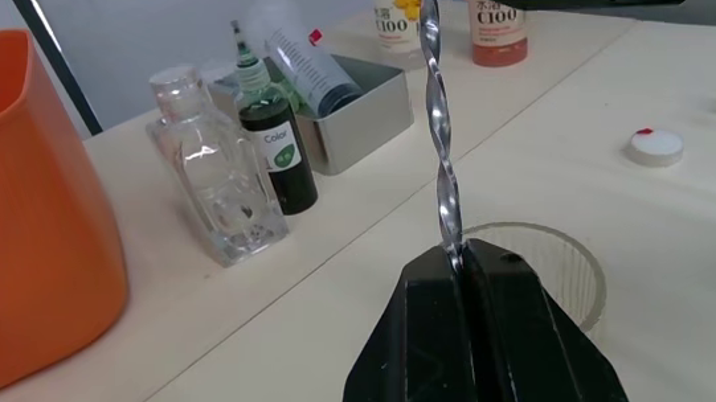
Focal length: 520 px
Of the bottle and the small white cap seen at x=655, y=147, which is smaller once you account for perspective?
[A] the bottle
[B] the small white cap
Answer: B
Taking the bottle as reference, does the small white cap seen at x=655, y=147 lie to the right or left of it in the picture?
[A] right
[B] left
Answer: A
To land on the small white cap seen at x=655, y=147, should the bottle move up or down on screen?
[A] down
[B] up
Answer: B
